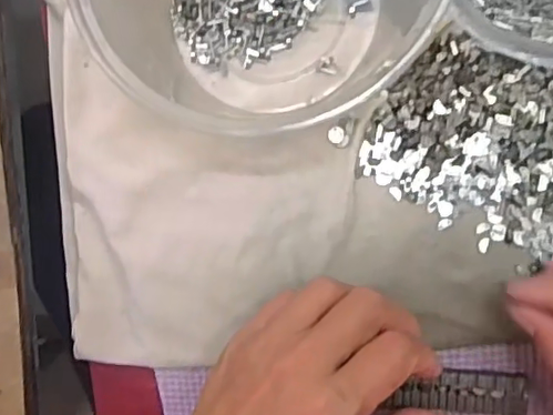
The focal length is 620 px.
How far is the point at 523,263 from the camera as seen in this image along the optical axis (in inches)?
11.41

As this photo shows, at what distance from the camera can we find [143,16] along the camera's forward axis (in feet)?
0.993

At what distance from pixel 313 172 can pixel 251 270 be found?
5.5 cm

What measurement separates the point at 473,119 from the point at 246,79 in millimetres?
105

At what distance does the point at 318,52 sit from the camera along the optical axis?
305 millimetres

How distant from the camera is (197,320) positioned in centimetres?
30.3

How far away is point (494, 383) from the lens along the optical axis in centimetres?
29.0

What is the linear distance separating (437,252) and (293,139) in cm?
8.4

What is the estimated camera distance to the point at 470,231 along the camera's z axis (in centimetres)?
29.3

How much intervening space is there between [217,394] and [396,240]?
109 mm

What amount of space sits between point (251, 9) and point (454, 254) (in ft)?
0.487

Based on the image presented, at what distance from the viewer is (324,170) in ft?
0.984

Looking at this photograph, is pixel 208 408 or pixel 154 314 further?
pixel 154 314

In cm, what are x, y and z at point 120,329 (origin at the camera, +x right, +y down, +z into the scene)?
(-8.2, 6.3, 31.1)

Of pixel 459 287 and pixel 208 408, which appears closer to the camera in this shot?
pixel 208 408

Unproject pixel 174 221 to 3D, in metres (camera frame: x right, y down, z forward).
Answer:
(-0.051, 0.007, 0.304)

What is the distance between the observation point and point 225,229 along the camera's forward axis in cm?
30.2

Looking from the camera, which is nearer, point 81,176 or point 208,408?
point 208,408

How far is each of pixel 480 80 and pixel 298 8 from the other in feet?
0.291

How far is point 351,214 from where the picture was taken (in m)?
0.299

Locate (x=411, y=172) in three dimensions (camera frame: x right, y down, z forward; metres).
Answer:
(0.060, -0.015, 0.294)
